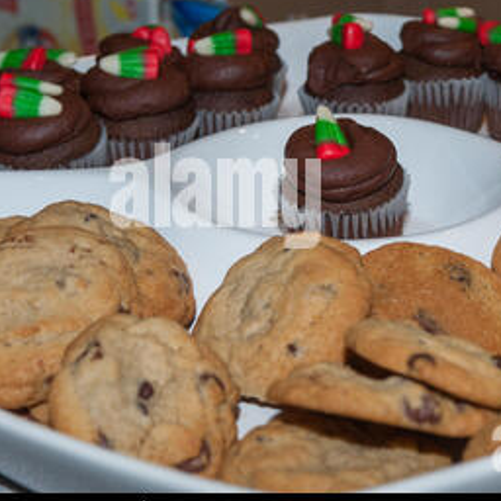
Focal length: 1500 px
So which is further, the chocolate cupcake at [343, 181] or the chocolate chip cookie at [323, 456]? chocolate cupcake
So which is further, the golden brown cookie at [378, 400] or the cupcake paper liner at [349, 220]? cupcake paper liner
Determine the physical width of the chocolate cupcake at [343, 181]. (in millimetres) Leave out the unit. 45
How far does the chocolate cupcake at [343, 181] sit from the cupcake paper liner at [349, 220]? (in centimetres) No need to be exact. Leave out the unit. 2
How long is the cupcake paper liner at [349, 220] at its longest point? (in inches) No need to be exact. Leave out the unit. 2
